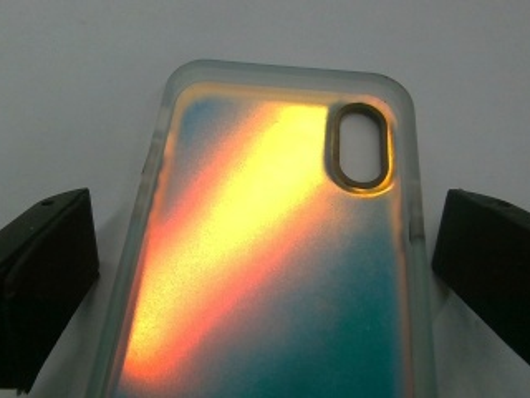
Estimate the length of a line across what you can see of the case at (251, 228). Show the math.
Physical span ≈ 8.2 cm
Opposite edges: (129, 228), (420, 230)
Span in the image = √((420 − 129)² + (230 − 228)²) = 291 px
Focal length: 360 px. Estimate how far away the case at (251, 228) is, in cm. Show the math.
Depth = focal length × physical span ÷ span in the image = 360 × 8.2 ÷ 291 = 10.1 cm
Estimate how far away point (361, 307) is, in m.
0.092
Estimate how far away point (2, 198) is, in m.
0.106
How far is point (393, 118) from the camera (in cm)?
11.6
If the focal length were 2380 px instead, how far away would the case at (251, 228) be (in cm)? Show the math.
Depth = focal length × physical span ÷ span in the image = 2380 × 8.2 ÷ 291 = 67.1 cm
